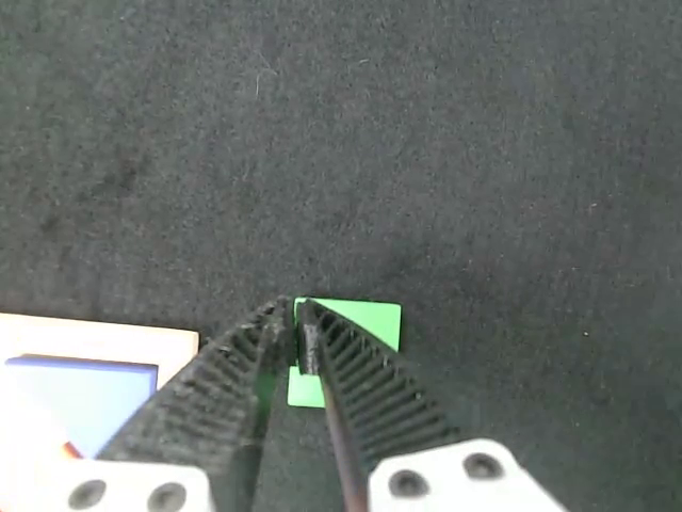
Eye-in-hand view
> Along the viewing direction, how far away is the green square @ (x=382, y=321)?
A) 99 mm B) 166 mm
B)
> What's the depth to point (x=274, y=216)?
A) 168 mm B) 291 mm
A)
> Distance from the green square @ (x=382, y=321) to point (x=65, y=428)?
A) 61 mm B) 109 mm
B)
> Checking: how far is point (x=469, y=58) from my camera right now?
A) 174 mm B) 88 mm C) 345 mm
A)
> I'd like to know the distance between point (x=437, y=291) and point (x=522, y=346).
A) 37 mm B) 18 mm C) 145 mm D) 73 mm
A)
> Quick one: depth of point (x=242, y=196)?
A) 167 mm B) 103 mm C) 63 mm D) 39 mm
A)
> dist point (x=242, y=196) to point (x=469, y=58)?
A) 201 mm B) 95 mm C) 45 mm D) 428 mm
B)
